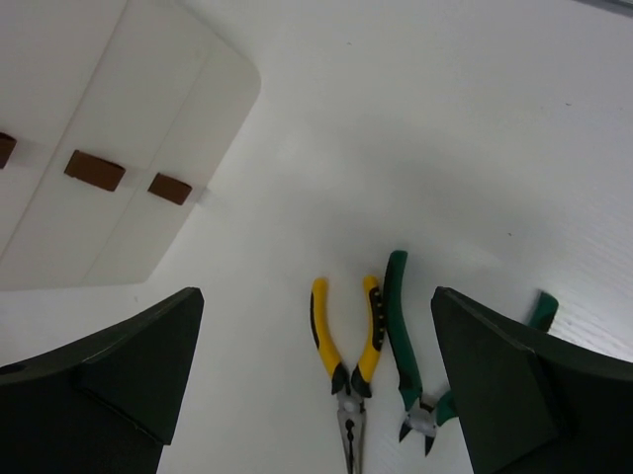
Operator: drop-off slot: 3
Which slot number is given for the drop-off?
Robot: Slot 3
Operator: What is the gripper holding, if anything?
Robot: Nothing
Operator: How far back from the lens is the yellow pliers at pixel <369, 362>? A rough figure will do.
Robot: 0.31 m
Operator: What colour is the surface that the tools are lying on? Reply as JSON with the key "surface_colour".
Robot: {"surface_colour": "white"}
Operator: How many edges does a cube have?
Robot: 12 edges
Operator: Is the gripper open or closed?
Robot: It is open
